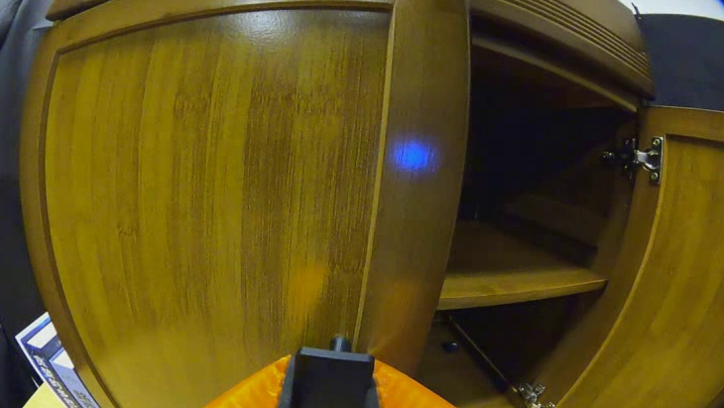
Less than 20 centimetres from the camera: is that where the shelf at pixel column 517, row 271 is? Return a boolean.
false

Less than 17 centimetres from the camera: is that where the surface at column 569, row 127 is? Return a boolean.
false

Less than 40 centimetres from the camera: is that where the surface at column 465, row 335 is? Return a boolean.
false

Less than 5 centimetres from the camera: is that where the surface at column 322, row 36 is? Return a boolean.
false

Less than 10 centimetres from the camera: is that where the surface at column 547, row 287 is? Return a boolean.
false

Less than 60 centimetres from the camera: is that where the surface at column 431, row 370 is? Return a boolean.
true

